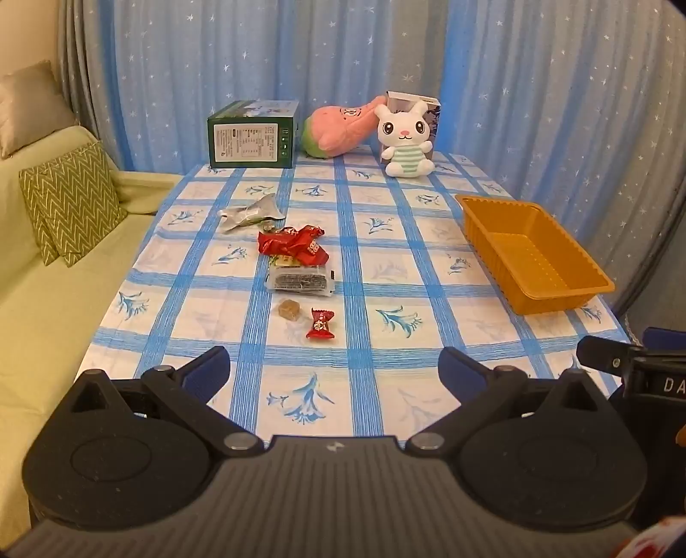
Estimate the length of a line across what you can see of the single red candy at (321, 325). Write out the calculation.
Physical size ≈ 3.6 cm
Endpoints: (320, 340), (323, 309)
Size in the image = √((323 − 320)² + (340 − 309)²) = 31 px
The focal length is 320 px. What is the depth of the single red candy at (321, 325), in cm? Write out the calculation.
Depth = focal length × physical size / size in the image = 320 × 3.6 / 31 = 37.2 cm
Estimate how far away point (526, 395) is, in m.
0.078
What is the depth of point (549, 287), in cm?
45.9
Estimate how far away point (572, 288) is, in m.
0.447
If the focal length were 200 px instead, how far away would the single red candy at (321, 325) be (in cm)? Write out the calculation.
Depth = focal length × physical size / size in the image = 200 × 3.6 / 31 = 23.2 cm
